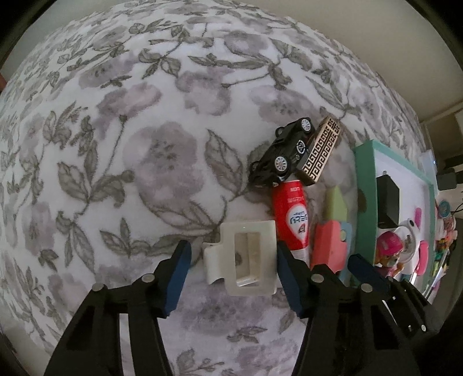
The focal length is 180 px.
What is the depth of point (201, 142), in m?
0.14
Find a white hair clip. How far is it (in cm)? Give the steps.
Position in the image: (246, 257)
Opposite edges: (203, 259), (276, 257)
Size in pixels = sqrt((276 - 203)**2 + (259 - 257)**2) = 73 px
Actual size ~ 4.5 cm
Depth = focal length * actual size / size in pixels = 180 * 4.5 / 73 = 11.1 cm
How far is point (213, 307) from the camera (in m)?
0.12
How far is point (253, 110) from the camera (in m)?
0.15
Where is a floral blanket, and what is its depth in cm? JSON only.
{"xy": [116, 145], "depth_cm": 12.3}
